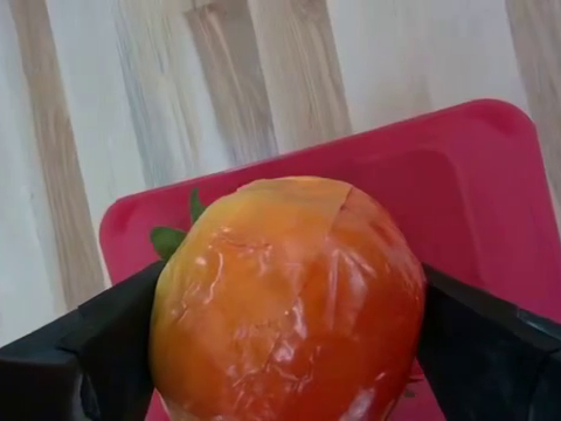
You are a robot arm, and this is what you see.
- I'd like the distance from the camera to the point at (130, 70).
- around 9.3 inches
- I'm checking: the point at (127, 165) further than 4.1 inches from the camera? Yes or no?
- yes
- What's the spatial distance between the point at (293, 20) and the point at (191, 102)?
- around 3.1 inches
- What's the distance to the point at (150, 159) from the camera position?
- around 9.4 inches
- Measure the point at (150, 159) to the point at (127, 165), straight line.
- around 0.6 inches
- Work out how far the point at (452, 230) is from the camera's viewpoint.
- around 8.6 inches
